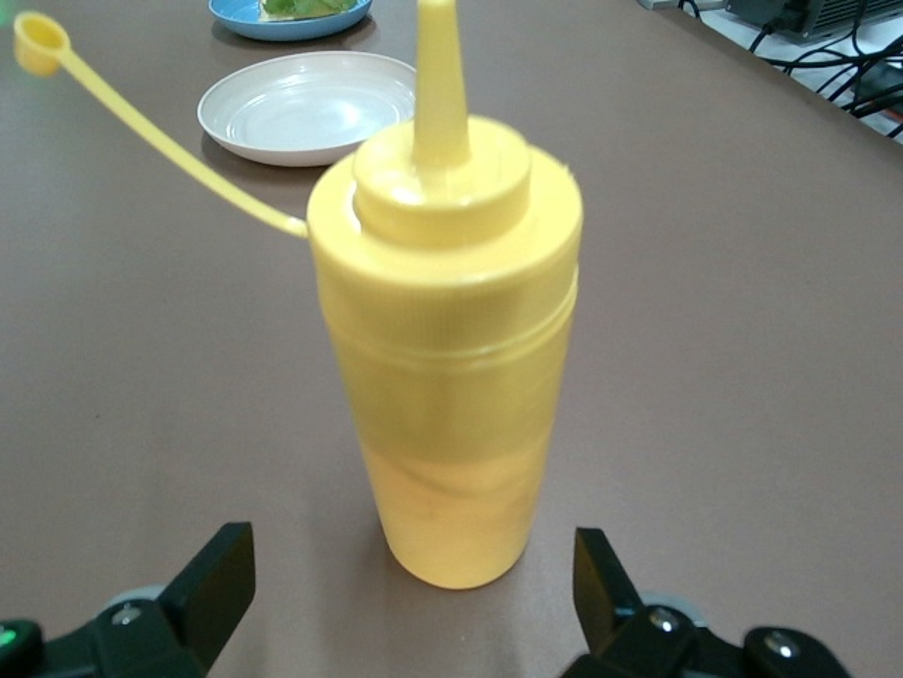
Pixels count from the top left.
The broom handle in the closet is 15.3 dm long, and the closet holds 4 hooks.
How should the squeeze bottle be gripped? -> Gently around its body, kept upright.
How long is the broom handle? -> The broom handle is 15.3 dm long.
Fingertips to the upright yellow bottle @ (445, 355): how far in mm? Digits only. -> 77
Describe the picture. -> A yellow squeeze bottle with its cap open stands on a gray-brown table between two black gripper fingers, with a white plate and a blue dish behind it and some cables in the corner.
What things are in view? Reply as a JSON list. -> ["yellow squeeze bottle", "white plate", "blue dish with food", "table", "black cables", "black gripper fingers"]
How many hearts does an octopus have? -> An octopus has three hearts.
